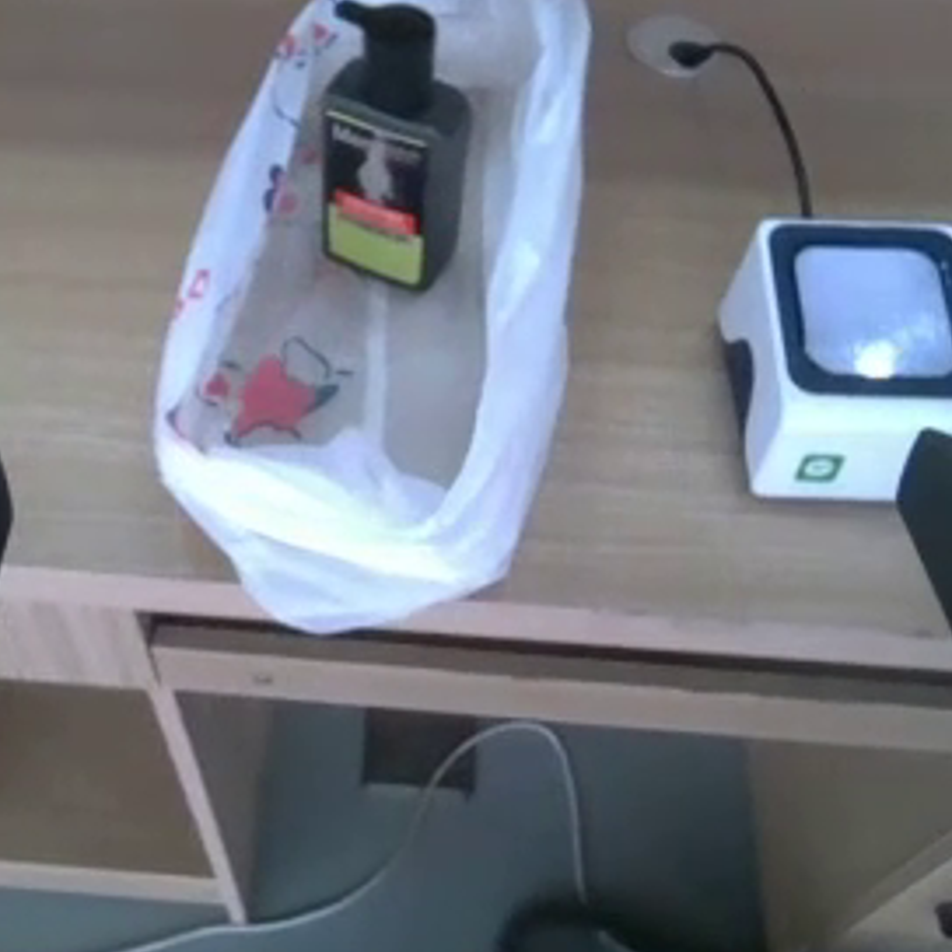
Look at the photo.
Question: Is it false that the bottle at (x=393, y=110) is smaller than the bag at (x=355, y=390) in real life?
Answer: no

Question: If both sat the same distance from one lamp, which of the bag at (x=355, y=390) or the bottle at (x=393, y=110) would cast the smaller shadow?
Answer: the bottle

